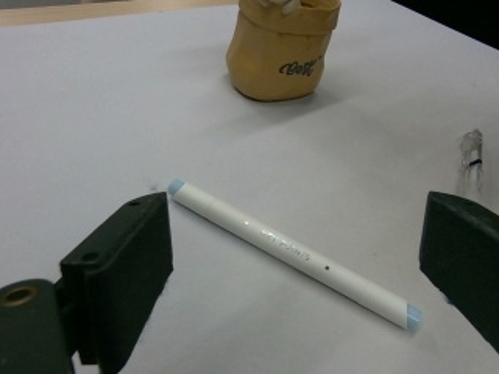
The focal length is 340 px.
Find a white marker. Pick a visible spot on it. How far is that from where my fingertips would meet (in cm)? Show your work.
Where the fingertips would meet: at (298, 209), depth ≈ 11.4 cm
White marker: at (367, 293), depth ≈ 16.4 cm
Forward = object depth - fingertip depth = 16.4 - 11.4 = 5.0 cm
Right of the fingertips ≈ 3.8 cm
Down from the fingertips ≈ 4.4 cm
Distance = sqrt(forward^2 + right^2 + down^2) = sqrt(5.0^2 + 3.8^2 + 4.4^2) = 7.7 cm
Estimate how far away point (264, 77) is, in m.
0.266
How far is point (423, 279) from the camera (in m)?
0.186
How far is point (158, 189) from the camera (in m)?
0.201
